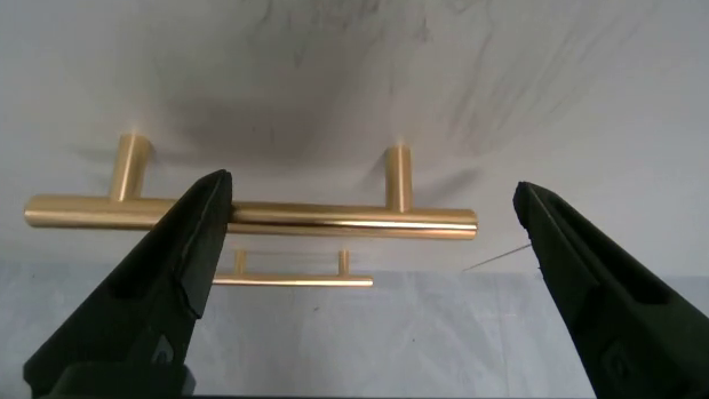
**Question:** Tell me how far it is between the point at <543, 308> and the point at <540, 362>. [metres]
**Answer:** 0.076 meters.

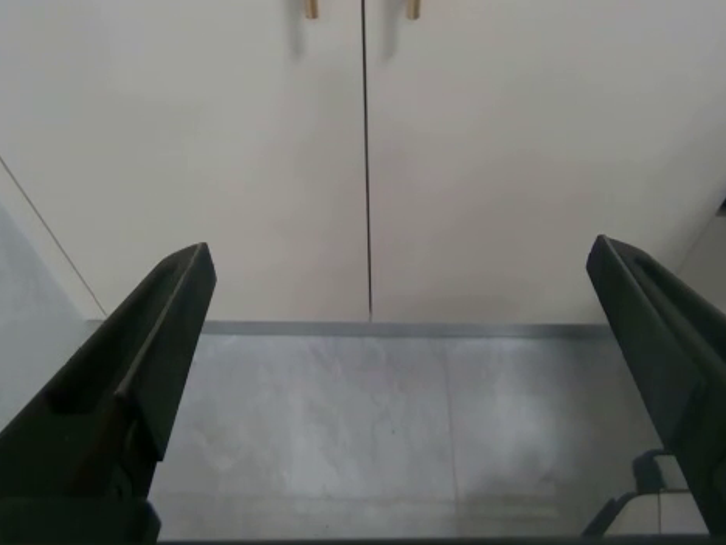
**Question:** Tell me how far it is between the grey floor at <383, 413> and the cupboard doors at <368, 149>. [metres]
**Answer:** 0.389 meters.

